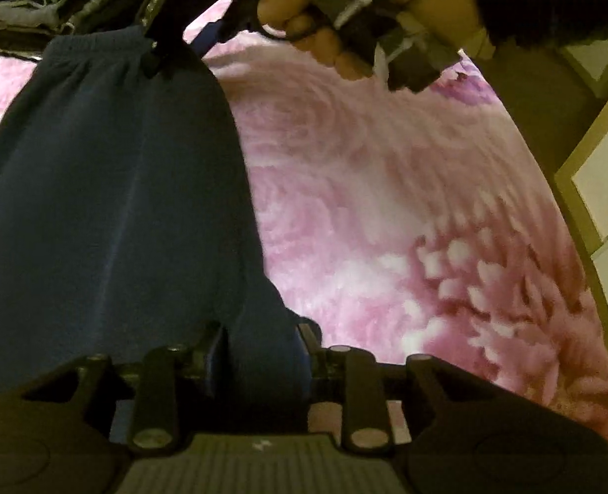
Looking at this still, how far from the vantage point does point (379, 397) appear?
77mm

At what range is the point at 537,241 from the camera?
0.222 meters

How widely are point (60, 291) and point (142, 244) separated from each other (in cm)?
5.6

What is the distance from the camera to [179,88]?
0.231 metres

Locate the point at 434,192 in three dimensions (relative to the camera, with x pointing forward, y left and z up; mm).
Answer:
(230, -86, 36)

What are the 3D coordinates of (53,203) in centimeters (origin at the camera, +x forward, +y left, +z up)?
(18.7, 15.3, 2.8)

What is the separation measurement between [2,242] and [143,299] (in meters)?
0.108

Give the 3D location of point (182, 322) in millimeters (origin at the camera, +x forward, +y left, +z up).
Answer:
(165, 57, -36)

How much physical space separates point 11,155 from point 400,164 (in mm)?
276

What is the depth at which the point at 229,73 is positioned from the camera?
0.273 m

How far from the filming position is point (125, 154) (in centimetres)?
21.1

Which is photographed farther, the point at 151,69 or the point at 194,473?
the point at 151,69

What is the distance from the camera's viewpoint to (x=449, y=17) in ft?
0.477

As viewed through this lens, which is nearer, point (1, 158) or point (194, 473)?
point (194, 473)

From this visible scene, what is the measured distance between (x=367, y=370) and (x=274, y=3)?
174 mm

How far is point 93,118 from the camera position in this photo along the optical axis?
0.214 meters

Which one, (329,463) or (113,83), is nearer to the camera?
(329,463)

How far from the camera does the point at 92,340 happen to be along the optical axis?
15.8cm

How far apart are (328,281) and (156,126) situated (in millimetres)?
146

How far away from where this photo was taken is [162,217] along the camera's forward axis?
18.8cm

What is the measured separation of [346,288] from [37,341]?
171 millimetres
